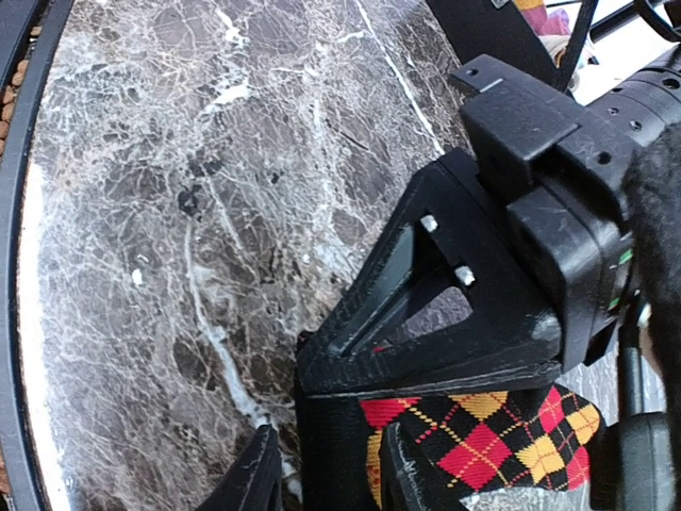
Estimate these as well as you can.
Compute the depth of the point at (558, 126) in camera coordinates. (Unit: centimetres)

The point at (558, 126) sits about 5.8 cm away.

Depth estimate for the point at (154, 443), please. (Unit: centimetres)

9.3 cm, roughly.

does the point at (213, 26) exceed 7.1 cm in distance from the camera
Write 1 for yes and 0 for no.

1

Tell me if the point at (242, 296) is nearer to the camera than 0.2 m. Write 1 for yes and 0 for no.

1

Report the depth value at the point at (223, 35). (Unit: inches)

Depth: 6.1 in.

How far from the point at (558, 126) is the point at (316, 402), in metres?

It's about 0.104 m.

